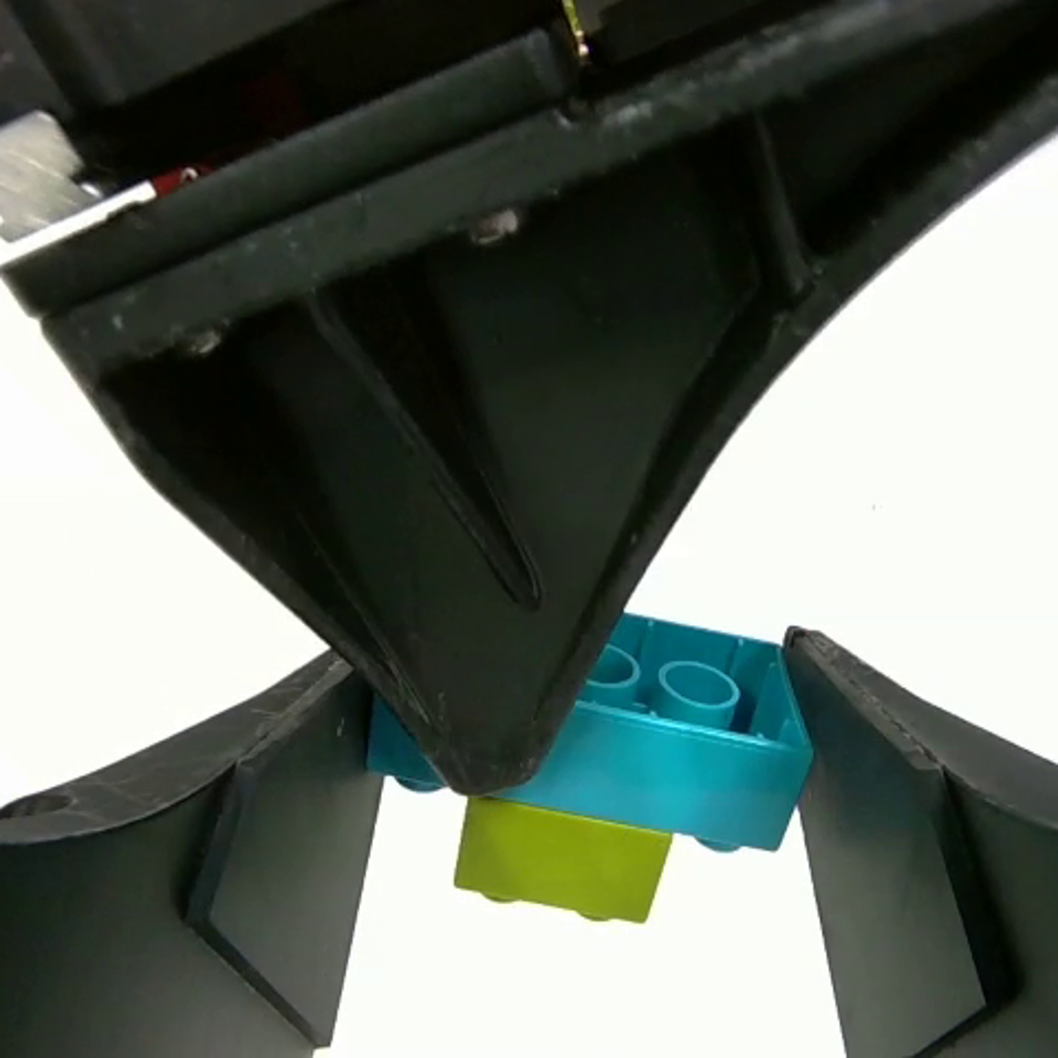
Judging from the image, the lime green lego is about 1.2 inches long.
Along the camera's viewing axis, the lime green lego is 5.2 inches out.
